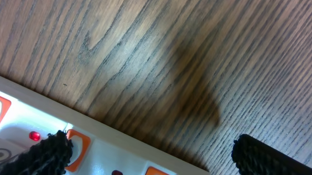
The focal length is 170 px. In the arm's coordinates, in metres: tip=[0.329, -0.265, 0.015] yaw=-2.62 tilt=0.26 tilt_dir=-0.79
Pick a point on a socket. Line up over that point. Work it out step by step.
Socket: pixel (109, 144)
Spot straight below the gripper: (157, 124)
Gap right in the picture ≈ -0.028 m
Gap up in the picture ≈ -0.006 m
Picture right, in the arm's axes = (cos(yaw), sin(yaw)) = (cos(-2.62), sin(-2.62)) = (-0.867, -0.498)
Picture up, in the arm's axes = (-sin(yaw), cos(yaw)) = (0.498, -0.867)
Move = gap right · picture right + gap up · picture up = -0.028 · (-0.867, -0.498) + (-0.006) · (0.498, -0.867) = (0.021, 0.019) m
Target = tip + move = (0.329, -0.265) + (0.021, 0.019) = (0.350, -0.246) m
Distance to move = √(0.021² + 0.019²) = 0.028 m
Already lined up (within 0.02 m)? 0.028 ≥ 0.02, so no
